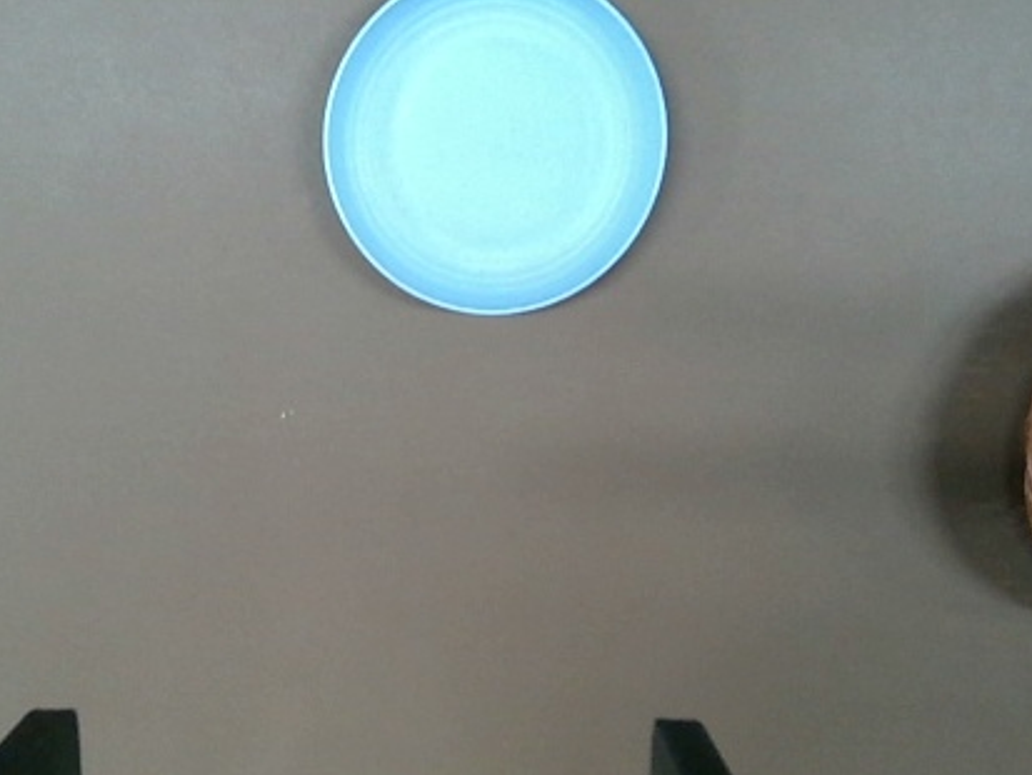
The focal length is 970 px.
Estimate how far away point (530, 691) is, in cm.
67.3
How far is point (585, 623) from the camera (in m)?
0.66
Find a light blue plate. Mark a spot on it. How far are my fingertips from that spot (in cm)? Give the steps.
Where the fingertips would meet: at (366, 774), depth ~ 16.4 cm
Light blue plate: at (496, 111), depth ~ 57.6 cm
Ahead = object depth - fingertip depth = 57.6 - 16.4 = 41.2 cm
Right of the fingertips ~ 5.1 cm
Down from the fingertips ~ -23.9 cm
Straight-line distance = sqrt(ahead**2 + right**2 + down**2) = sqrt(41.2**2 + 5.1**2 + (-23.9)**2) = 47.9 cm
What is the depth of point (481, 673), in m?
0.67
